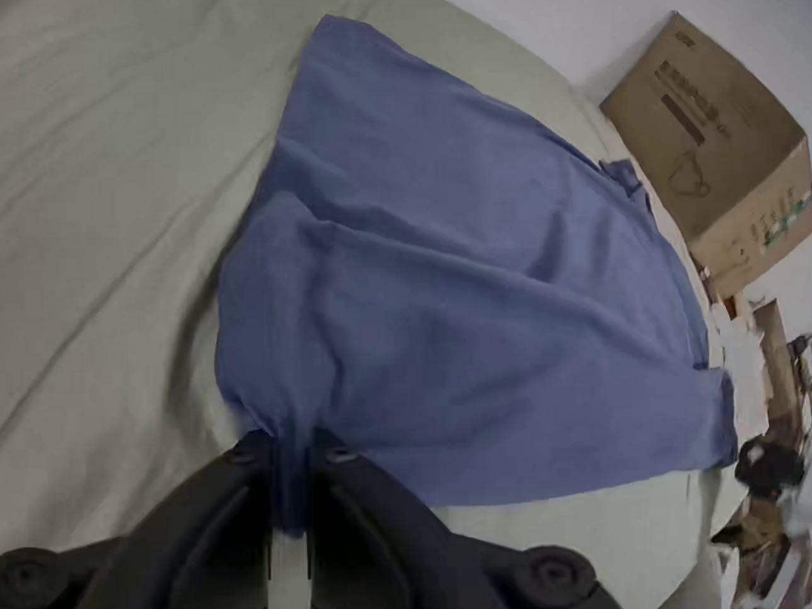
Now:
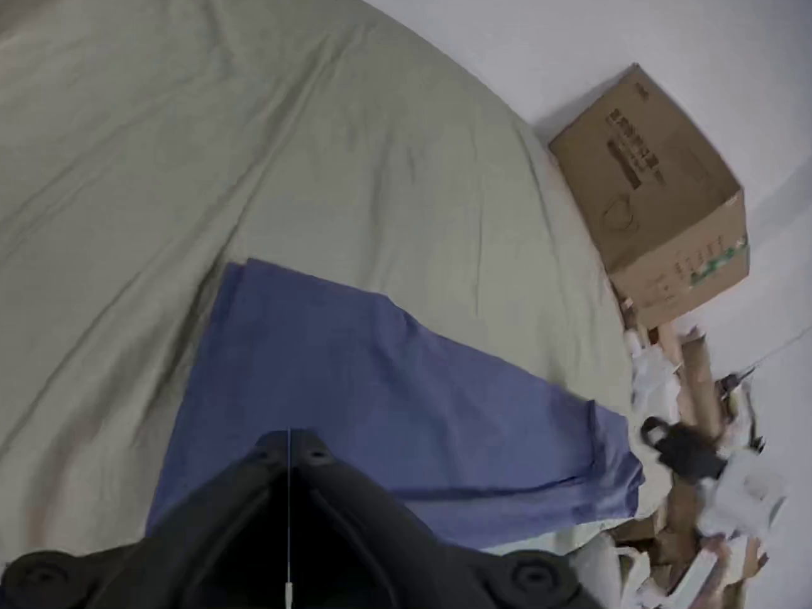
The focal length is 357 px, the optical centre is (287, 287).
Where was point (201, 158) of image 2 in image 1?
[192, 131]
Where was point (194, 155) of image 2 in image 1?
[182, 128]
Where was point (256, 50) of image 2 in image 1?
[265, 10]
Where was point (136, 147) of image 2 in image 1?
[98, 128]
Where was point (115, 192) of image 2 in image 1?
[63, 193]
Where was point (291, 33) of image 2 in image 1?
out of view
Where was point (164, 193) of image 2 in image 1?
[134, 184]
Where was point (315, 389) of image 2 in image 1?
hidden
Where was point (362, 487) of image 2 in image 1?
on the gripper
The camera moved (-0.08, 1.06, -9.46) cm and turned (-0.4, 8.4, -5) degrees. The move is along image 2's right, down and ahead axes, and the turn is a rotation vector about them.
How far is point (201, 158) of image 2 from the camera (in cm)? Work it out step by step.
Same point in image 1: (192, 131)
Lens distortion: too large to triangulate
Depth ≈ 25.7 cm
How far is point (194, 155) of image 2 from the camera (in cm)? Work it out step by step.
Same point in image 1: (182, 128)
Lens distortion: too large to triangulate
Depth ≈ 25.6 cm
